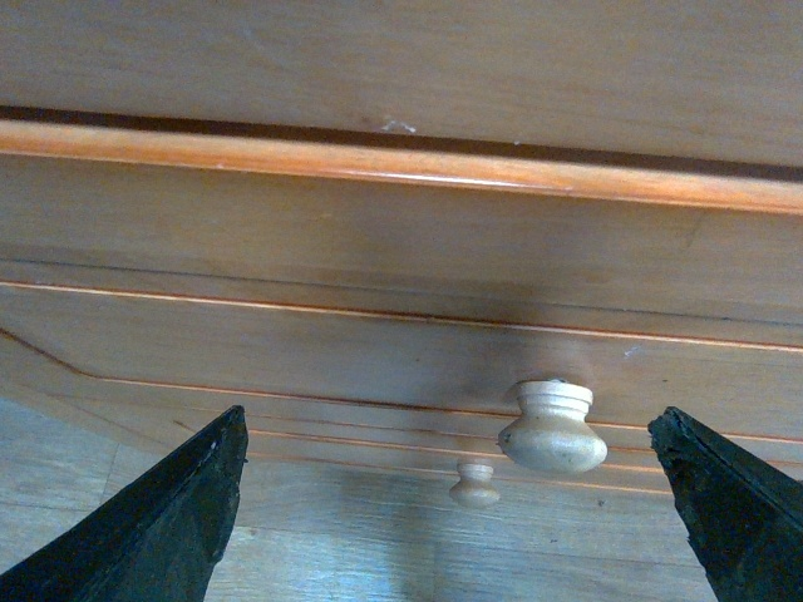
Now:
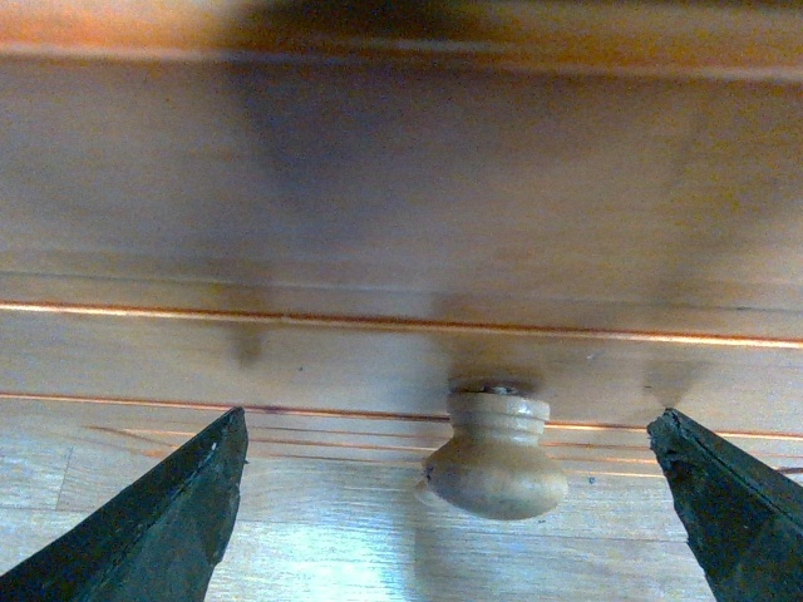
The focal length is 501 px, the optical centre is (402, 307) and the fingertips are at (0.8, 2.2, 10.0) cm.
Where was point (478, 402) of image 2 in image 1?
[543, 387]
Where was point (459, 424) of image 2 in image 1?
[528, 404]
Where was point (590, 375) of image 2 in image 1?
[625, 370]
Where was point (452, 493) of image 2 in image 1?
[527, 450]
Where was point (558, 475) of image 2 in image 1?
[601, 441]
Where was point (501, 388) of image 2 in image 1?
[557, 379]
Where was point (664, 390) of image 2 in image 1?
[677, 385]
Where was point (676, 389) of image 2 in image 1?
[687, 385]
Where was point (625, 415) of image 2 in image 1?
[648, 413]
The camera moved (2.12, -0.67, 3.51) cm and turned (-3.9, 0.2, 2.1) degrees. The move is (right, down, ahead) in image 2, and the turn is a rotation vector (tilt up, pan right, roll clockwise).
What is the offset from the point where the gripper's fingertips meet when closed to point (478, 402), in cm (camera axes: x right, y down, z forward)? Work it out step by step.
Same point in image 1: (543, 387)
Lens distortion: small
Corrected for the turn = (543, 387) rotated by (3.9, -0.2, -2.1) degrees = (542, 347)
Disparity in x = 542 − 478 = 64 px
Pixels from centre = 542 − 402 = 140 px
Depth = (focal length × move right − pixels from centre × move ahead) / disparity = (501 × 2.12 − 140 × 3.51) / 64 = (1062.12 − 491.4) / 64 = 570.72 / 64 = 8.9 cm
Right of the camera = (x − centre x) × depth / focal length = (478 − 402) × 8.9 / 501 = 1.4 cm
Down from the camera = (y − centre y) × depth / focal length = (402 − 307) × 8.9 / 501 = 1.7 cm
Offset = (right, down, depth) − fingertips = (1.4, 1.7, 8.9) − (0.8, 2.2, 10.0) = (0.6, -0.5, -1.1) cm
Between the fingers? maybe
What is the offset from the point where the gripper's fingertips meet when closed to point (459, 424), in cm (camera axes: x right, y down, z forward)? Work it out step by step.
Same point in image 1: (528, 404)
Lens distortion: small
Corrected for the turn = (528, 404) rotated by (3.9, -0.2, -2.1) degrees = (528, 364)
Disparity in x = 528 − 459 = 69 px
Pixels from centre = 528 − 402 = 126 px
Depth = (focal length × move right − pixels from centre × move ahead) / disparity = (501 × 2.12 − 126 × 3.51) / 69 = (1062.12 − 442.26) / 69 = 619.86 / 69 = 9.0 cm
Right of the camera = (x − centre x) × depth / focal length = (459 − 402) × 9.0 / 501 = 1.0 cm
Down from the camera = (y − centre y) × depth / focal length = (424 − 307) × 9.0 / 501 = 2.1 cm
Offset = (right, down, depth) − fingertips = (1.0, 2.1, 9.0) − (0.8, 2.2, 10.0) = (0.2, -0.1, -1.0) cm
Between the fingers? yes
